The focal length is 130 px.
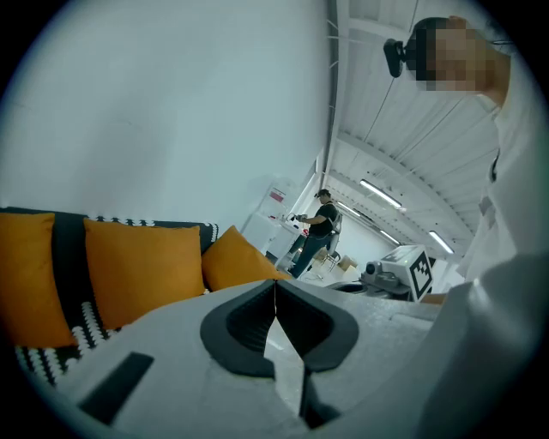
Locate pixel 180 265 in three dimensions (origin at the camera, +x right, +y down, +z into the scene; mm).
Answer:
(-441, 225, 502)

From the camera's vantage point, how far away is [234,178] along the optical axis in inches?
35.91

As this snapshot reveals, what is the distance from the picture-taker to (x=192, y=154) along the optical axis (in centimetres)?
53.7

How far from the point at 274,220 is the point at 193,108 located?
45.59 inches

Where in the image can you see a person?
[317,227]

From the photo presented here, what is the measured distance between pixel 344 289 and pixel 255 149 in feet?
3.300

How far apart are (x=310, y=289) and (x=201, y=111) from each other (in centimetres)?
73.1

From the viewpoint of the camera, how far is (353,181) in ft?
12.851

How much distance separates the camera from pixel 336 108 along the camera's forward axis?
1.511 m

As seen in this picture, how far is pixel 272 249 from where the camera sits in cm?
243.5

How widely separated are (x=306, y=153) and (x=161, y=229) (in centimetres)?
204.1

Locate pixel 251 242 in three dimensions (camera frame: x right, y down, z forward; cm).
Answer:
(-26.1, 27.8, 139.1)

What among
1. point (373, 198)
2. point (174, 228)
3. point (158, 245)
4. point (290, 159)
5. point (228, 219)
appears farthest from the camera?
point (373, 198)

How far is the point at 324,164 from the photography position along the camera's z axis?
374.1 centimetres

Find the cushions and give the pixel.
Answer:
(141, 258)

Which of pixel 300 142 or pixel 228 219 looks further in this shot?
pixel 300 142

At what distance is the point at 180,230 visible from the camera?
57.8cm

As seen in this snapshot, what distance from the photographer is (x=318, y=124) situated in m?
1.654

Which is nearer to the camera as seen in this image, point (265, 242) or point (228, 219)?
point (228, 219)
